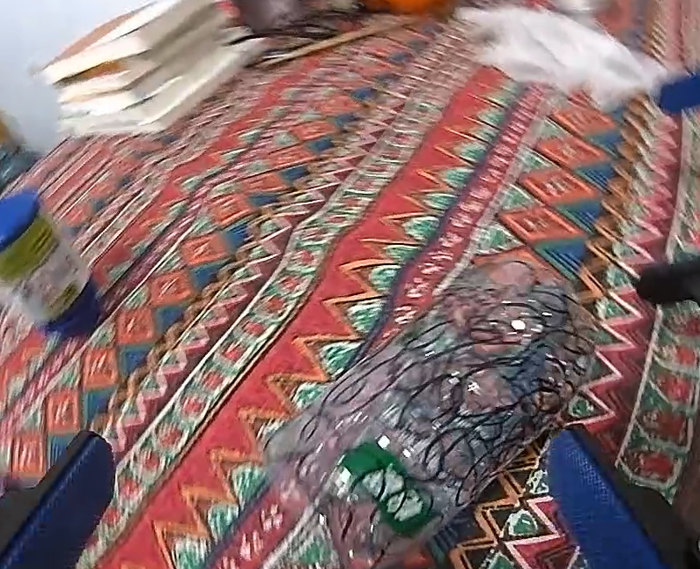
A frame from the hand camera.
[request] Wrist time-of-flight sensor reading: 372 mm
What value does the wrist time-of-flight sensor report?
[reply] 372 mm
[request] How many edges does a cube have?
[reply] Twelve edges
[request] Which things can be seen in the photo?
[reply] Patterned cloth, clear plastic item with a green label, blue-topped container, book-like stack, crumpled white material, gripper fingers
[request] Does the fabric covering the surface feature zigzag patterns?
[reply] Yes, the fabric features zigzag patterns.
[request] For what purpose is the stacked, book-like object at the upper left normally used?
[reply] Reading
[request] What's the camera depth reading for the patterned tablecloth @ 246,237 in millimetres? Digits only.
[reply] 349
